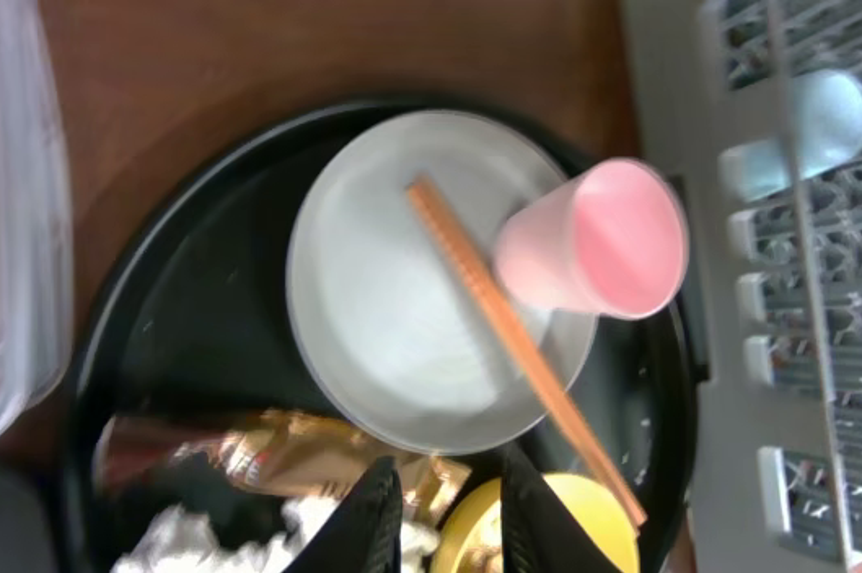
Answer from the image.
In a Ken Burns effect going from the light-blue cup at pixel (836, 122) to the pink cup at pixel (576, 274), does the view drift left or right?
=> left
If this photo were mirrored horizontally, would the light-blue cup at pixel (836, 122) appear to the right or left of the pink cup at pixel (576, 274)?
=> left
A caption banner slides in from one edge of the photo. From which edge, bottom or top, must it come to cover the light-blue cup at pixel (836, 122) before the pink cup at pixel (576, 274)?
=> top
